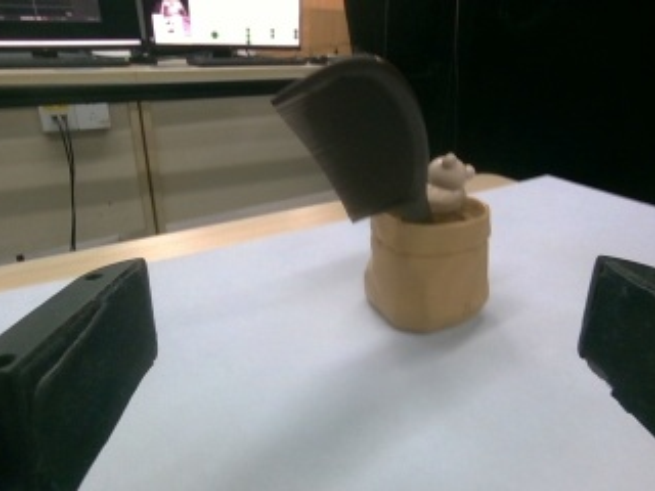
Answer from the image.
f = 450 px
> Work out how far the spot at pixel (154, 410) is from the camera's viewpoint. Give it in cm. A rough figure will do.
I'd say 23cm.
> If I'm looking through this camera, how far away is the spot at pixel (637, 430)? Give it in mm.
225mm, roughly.
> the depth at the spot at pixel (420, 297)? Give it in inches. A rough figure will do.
The spot at pixel (420, 297) sits about 11in away.
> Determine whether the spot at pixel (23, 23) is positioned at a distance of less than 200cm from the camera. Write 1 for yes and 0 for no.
1
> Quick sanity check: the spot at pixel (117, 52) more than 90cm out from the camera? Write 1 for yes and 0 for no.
1
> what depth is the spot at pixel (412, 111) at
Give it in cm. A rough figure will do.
Roughly 19cm.
